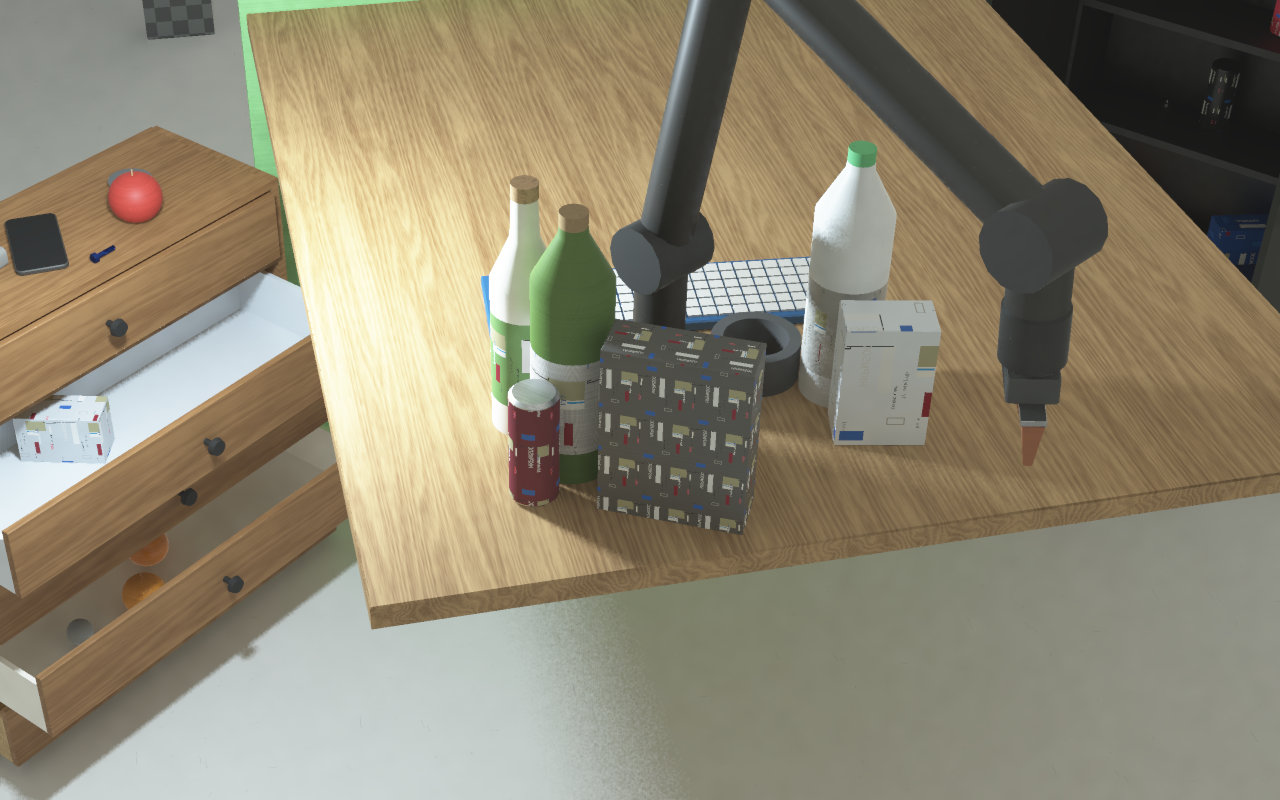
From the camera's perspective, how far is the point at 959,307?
2.33m

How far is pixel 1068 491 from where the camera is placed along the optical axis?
2.04 meters

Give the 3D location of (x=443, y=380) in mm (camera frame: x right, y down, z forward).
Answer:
(-225, -22, 2170)

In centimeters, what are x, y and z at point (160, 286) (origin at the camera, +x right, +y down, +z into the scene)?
(-71.5, -16.9, 283.0)

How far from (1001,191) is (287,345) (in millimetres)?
1688

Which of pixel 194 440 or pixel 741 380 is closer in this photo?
pixel 741 380

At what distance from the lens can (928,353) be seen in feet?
6.64

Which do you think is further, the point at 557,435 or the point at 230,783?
the point at 230,783

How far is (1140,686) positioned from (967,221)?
993 mm

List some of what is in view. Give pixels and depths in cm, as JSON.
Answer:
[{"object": "bottle", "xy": [572, 335], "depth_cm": 191.1}]

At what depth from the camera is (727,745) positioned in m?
2.95

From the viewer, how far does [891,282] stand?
93.16 inches

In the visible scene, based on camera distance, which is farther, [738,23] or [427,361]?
[427,361]

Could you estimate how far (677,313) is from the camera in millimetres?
2062

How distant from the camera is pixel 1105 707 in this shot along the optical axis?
3.04 metres

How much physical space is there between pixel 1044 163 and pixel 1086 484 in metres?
0.71

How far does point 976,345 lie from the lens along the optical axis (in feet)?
7.41

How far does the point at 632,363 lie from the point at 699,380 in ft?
0.23
